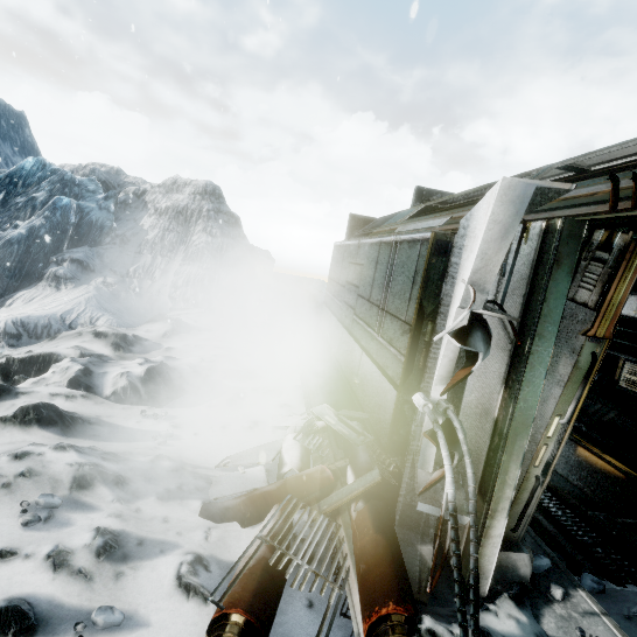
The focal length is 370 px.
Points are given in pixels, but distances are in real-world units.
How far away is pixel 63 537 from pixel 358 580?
2.10 m

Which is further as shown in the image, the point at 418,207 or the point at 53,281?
the point at 53,281

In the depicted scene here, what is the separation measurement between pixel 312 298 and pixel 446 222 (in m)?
12.4

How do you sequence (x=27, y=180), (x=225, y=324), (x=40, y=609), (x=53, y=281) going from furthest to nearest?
(x=27, y=180) > (x=53, y=281) > (x=225, y=324) > (x=40, y=609)

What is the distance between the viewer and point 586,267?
237cm

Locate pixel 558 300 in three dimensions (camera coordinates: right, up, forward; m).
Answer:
(1.52, 0.12, 2.40)

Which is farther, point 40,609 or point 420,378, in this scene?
point 420,378

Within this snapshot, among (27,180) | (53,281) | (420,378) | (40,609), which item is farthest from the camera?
(27,180)

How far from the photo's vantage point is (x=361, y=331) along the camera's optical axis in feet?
21.0

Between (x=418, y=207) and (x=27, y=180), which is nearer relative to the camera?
(x=418, y=207)

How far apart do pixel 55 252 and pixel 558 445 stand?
48.3ft

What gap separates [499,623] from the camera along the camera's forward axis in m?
2.48

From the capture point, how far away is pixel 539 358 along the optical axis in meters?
2.47

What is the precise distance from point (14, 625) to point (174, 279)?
39.3 ft

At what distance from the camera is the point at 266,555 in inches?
108

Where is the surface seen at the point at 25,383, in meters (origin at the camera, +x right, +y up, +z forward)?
(-4.40, -0.97, 5.53)

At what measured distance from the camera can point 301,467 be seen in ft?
13.6

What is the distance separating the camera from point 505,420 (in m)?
2.60

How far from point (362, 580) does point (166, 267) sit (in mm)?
12861

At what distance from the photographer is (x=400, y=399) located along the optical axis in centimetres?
438

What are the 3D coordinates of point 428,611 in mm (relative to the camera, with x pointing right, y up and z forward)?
(720, -1922, 2517)

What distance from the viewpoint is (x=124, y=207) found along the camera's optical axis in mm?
16232

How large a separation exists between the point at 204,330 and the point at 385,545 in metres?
7.90
